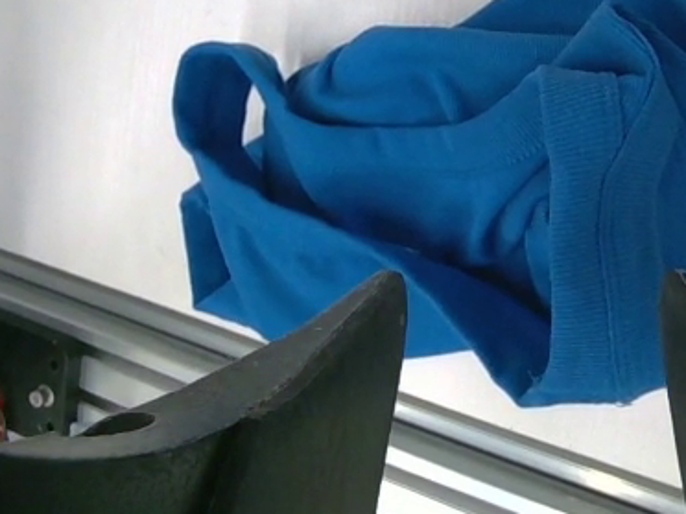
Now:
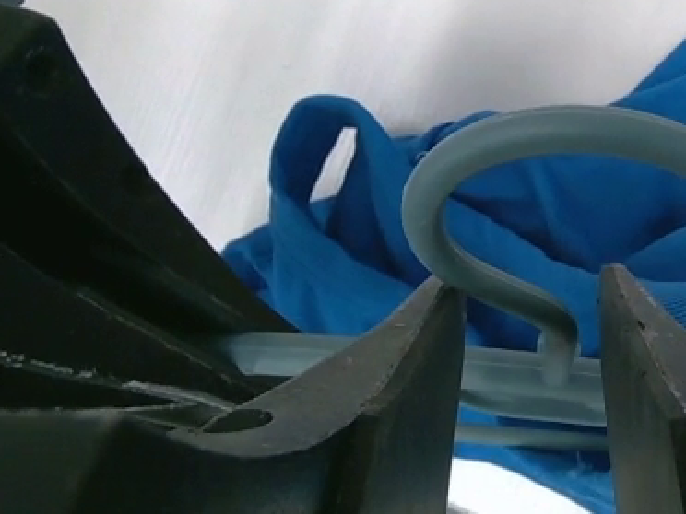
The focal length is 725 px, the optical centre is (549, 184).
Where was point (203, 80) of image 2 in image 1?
[140, 39]
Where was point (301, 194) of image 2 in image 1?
[226, 141]
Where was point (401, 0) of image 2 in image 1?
out of view
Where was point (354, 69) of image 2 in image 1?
[268, 2]
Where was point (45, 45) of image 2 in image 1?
moved
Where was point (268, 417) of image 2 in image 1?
on the gripper
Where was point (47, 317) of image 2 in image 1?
out of view
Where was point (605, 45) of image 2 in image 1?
out of view
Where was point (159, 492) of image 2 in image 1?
on the gripper
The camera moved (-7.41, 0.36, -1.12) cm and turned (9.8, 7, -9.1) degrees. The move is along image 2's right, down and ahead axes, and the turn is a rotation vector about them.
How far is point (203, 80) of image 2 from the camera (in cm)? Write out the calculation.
Same point in image 1: (140, 39)
Lens distortion: small
Corrected for the turn = (140, 39) rotated by (-9.8, -7, 9.1) degrees = (49, 85)
Shift in x = 49 − 203 = -154 px
Pixels from centre = 49 − 549 = -500 px
Depth = (focal length × move right − pixels from centre × move ahead) / shift = (725 × (-7.41) − (-500) × (-1.12)) / (-154) = (-5372.25 − 560) / (-154) = -5932.25 / (-154) = 38.5 cm
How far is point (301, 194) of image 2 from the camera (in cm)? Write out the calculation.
Same point in image 1: (226, 141)
Lens distortion: small
Corrected for the turn = (226, 141) rotated by (-9.8, -7, 9.1) degrees = (116, 205)
Shift in x = 116 − 301 = -185 px
Pixels from centre = 116 − 549 = -433 px
Depth = (focal length × move right − pixels from centre × move ahead) / shift = (725 × (-7.41) − (-433) × (-1.12)) / (-185) = (-5372.25 − 484.96) / (-185) = -5857.21 / (-185) = 31.7 cm
